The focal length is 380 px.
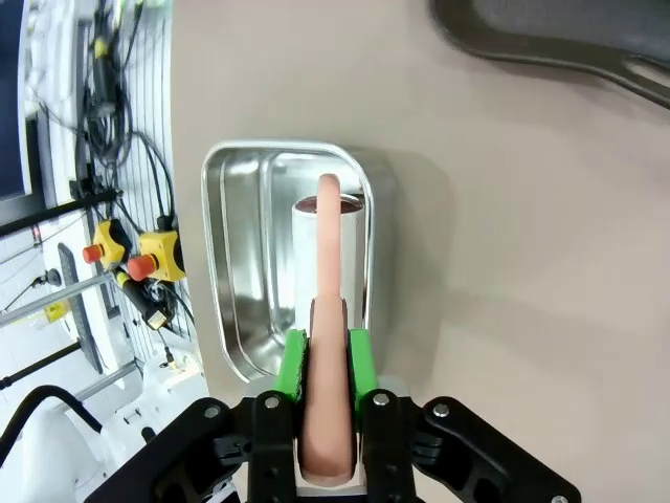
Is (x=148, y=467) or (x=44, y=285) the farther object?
(x=44, y=285)

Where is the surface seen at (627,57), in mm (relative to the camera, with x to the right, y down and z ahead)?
(149, -103, 132)

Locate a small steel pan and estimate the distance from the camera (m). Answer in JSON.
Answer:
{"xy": [226, 261], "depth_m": 0.273}

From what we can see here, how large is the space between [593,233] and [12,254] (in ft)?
5.51

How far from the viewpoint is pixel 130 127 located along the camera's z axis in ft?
2.01

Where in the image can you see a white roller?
(350, 261)

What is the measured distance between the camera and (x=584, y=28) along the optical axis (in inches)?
5.51

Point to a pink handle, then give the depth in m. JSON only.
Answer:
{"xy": [326, 241], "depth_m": 0.165}

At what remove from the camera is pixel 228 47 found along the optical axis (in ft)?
0.88

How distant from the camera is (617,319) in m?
0.18

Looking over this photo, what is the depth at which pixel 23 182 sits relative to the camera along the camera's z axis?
0.67 m

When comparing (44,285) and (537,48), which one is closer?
(537,48)

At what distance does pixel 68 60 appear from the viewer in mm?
617

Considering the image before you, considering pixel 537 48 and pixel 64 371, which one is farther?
pixel 64 371

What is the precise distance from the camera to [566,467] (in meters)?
0.22

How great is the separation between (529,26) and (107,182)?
2.623 feet

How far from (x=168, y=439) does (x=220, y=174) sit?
0.634 feet

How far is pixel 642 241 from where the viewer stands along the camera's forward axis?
160 mm

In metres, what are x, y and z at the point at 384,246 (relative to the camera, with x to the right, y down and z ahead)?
(0.028, -0.007, 0.220)
